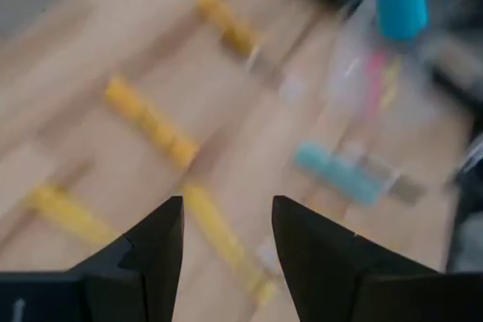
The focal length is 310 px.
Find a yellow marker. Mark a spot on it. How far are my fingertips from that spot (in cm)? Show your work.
Where the fingertips would meet: at (231, 212), depth ≈ 11.0 cm
Yellow marker: at (260, 286), depth ≈ 31.2 cm
Forward = object depth − fingertip depth = 31.2 − 11.0 = 20.2 cm
Right of the fingertips ≈ 4.9 cm
Down from the fingertips ≈ 11.0 cm
Straight-line distance = √(forward² + right² + down²) = √(20.2² + 4.9² + 11.0²) = 23.5 cm
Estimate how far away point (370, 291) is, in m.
0.055
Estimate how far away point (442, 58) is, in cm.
58.9
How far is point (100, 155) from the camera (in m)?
0.314
